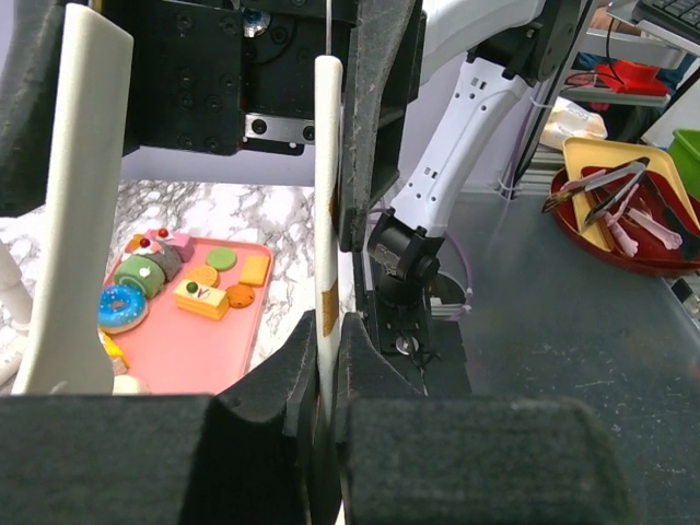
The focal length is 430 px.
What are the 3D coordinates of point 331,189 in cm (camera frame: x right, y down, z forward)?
(-0.5, -1.8, 9.9)

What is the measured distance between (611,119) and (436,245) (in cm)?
110.9

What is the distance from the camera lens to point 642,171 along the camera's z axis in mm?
782

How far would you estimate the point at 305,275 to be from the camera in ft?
2.13

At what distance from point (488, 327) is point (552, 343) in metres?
0.09

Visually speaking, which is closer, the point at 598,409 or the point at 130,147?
the point at 130,147

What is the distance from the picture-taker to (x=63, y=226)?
0.10 m

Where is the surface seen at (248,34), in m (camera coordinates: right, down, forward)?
(-0.038, -0.084, 0.153)

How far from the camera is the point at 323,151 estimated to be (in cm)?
9.6

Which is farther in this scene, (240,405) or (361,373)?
(361,373)

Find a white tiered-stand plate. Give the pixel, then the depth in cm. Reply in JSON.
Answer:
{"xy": [327, 164], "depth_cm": 9.7}

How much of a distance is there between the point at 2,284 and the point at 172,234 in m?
0.22

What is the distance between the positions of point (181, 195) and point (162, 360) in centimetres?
33.5

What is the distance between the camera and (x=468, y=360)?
56.9 cm

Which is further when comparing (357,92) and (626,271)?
(626,271)

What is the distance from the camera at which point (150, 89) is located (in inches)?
5.99

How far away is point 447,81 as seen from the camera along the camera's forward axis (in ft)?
2.34

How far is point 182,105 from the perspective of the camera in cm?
15.5
